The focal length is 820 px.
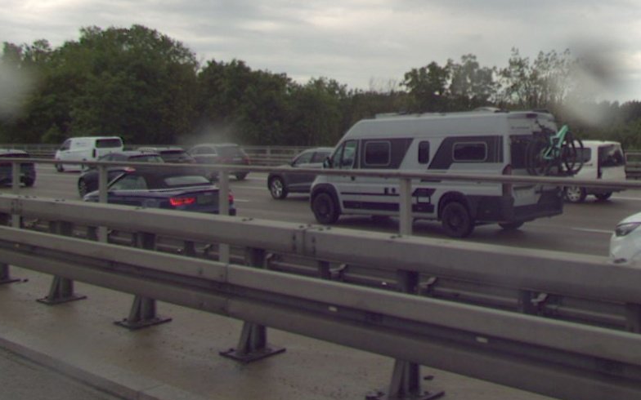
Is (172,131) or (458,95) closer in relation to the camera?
(458,95)

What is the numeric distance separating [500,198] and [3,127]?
71.6m

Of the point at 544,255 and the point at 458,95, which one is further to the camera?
the point at 458,95

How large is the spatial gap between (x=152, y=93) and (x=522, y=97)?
36846 millimetres

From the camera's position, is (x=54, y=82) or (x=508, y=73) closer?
(x=508, y=73)

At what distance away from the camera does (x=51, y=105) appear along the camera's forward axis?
7857 centimetres

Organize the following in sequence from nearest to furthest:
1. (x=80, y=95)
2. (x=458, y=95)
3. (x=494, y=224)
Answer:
(x=494, y=224) < (x=458, y=95) < (x=80, y=95)

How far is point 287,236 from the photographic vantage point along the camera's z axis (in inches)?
710

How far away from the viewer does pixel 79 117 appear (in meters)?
77.5

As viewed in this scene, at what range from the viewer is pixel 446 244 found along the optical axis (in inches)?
628

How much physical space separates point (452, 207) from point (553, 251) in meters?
2.52

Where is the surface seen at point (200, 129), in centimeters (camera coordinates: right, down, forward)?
(-1150, -679, 8192)

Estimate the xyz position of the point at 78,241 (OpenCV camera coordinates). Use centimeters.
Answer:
(-386, 62, 1407)

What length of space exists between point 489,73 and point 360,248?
56.5 metres

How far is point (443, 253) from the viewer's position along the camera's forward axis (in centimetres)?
1486

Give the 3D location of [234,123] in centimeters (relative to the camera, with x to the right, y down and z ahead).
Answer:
(-762, -673, 7503)

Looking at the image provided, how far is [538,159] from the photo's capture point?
15.2 meters

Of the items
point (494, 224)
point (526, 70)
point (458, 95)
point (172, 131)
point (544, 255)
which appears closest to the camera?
point (544, 255)

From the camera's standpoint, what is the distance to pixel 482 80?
2569 inches

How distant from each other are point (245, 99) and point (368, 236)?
2443 inches

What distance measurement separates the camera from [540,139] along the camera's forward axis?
15.8m

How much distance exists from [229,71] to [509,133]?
62.0 metres

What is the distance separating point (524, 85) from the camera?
68879mm
